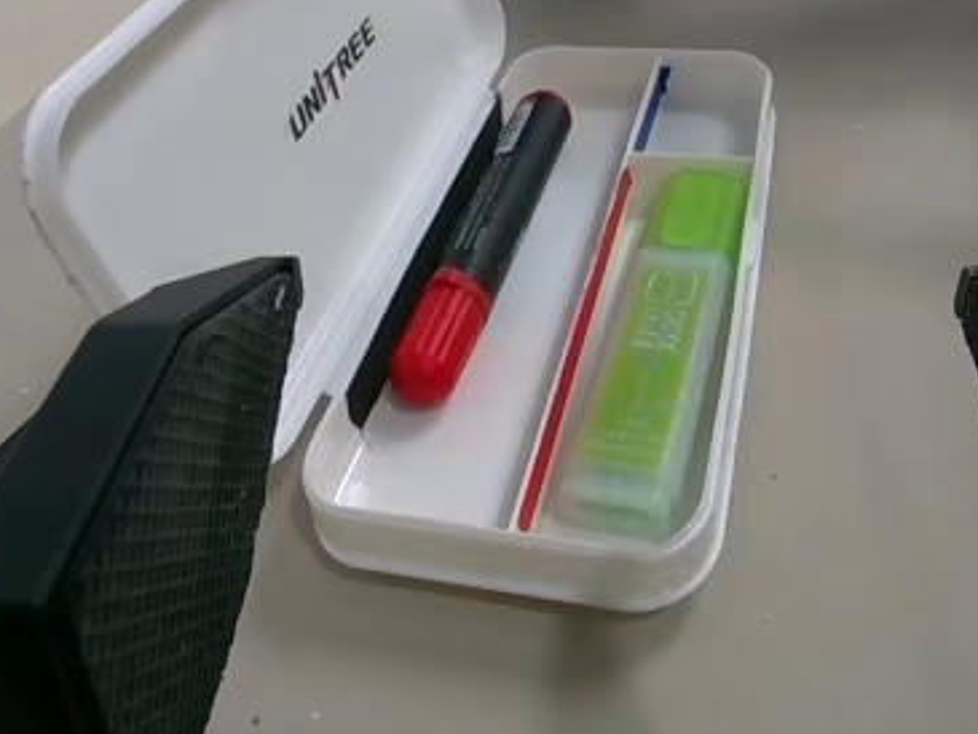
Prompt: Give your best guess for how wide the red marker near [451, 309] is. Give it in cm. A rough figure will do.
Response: 2 centimeters

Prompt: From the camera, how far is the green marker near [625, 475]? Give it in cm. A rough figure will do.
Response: 23 centimeters

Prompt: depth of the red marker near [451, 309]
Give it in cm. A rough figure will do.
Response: 26 centimeters

